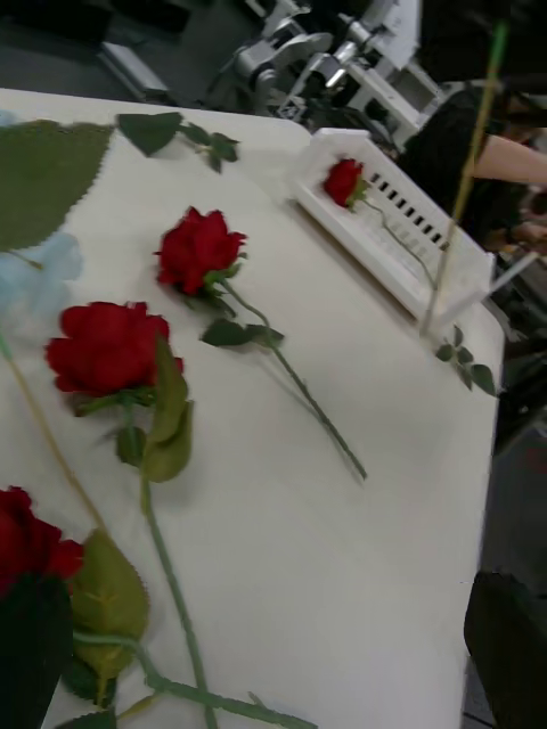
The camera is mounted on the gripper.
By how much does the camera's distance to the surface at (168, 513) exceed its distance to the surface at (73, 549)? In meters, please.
0.076 m
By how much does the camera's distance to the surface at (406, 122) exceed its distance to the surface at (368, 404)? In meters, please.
2.261 m
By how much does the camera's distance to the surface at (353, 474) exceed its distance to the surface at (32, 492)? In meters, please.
0.173 m
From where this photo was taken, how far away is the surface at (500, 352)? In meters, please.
0.938 m
